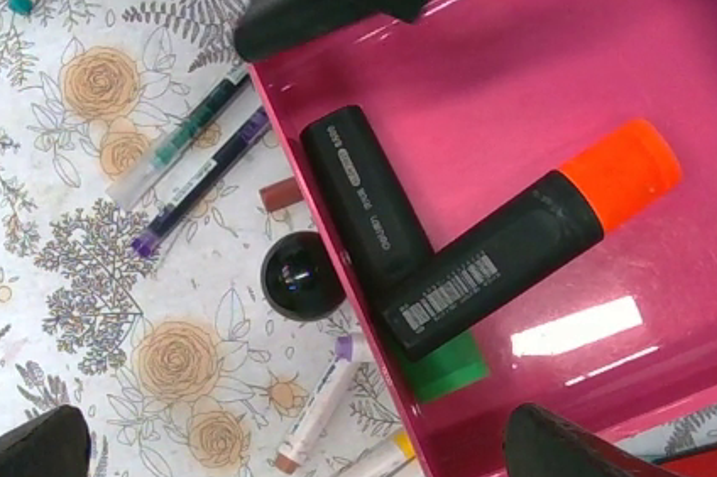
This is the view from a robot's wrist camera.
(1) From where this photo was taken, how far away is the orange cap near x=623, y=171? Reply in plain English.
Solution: Maybe 22.9 cm.
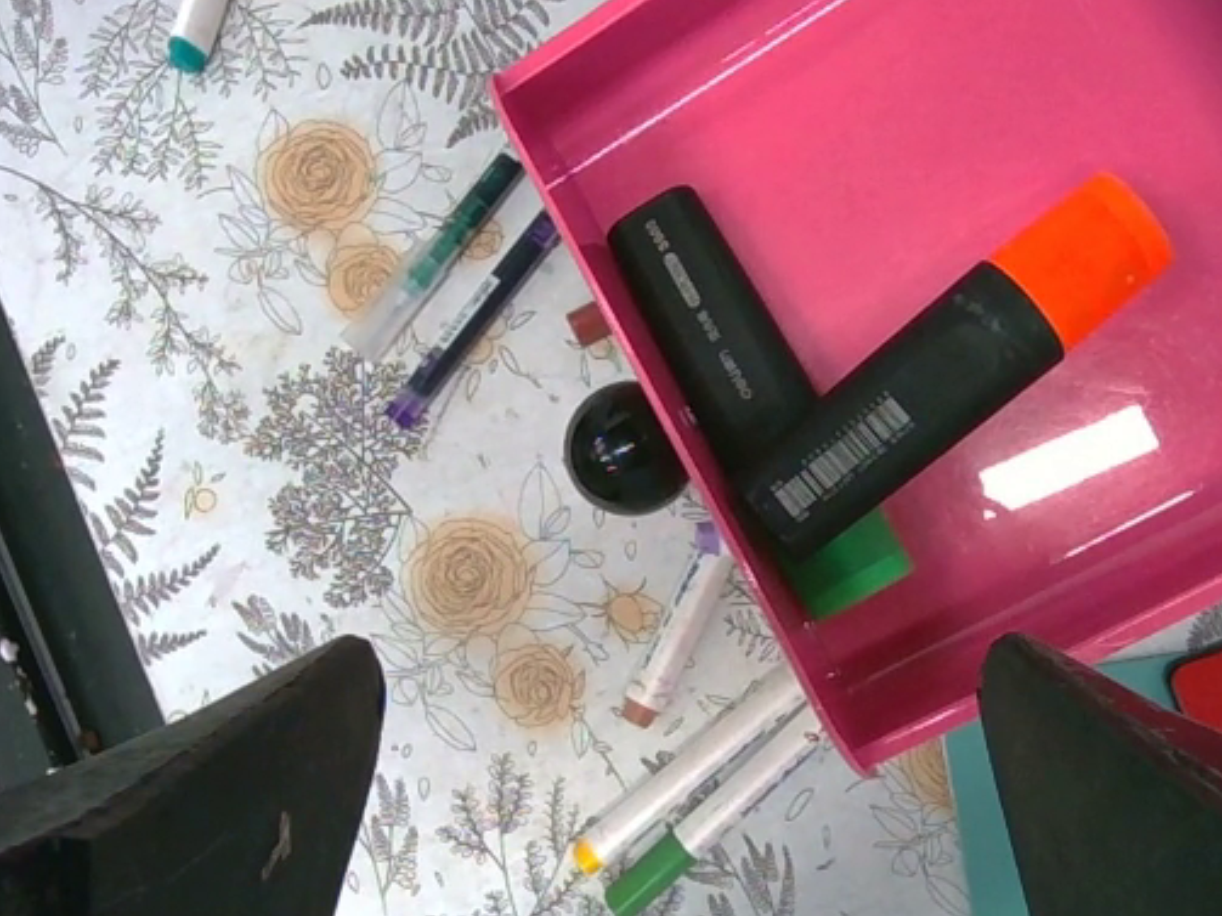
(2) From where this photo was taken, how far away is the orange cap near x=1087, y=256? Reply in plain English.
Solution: Maybe 22.1 cm.
